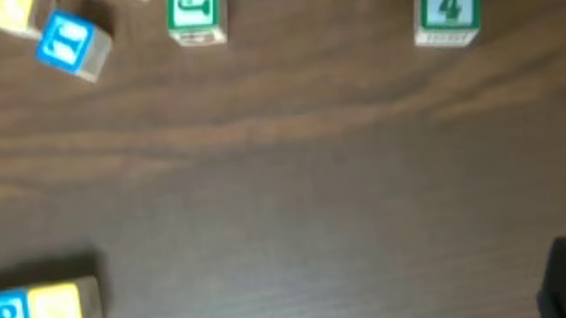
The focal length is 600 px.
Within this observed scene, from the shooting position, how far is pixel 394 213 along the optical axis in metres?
0.35

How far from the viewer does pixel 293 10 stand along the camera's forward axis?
1.177 ft

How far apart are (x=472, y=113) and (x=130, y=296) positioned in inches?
8.80

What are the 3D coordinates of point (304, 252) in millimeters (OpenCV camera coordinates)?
(11, 52, 351)

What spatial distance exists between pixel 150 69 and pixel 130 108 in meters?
0.03

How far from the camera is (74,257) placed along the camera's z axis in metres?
0.36

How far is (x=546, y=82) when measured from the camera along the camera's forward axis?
343mm

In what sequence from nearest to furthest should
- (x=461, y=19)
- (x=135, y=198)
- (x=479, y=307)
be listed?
1. (x=461, y=19)
2. (x=479, y=307)
3. (x=135, y=198)

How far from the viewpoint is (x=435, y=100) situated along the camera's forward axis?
348 mm

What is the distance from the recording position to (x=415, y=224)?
0.35 metres

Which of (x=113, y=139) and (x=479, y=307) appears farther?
(x=113, y=139)

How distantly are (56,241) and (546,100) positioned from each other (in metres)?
0.30

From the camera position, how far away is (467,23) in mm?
319

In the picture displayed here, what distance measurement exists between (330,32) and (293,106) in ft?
0.16

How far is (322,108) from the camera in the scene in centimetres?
35.4

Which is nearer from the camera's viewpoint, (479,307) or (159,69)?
(479,307)

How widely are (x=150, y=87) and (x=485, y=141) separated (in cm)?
19.7

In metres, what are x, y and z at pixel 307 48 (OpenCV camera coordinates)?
(0.014, -0.066, 0.357)

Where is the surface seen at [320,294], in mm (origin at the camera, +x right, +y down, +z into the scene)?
(20, 75, 349)

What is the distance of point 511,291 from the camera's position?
0.34m

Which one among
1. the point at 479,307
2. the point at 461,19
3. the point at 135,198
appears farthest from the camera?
the point at 135,198

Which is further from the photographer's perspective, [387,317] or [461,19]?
[387,317]

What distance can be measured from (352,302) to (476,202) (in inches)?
3.43
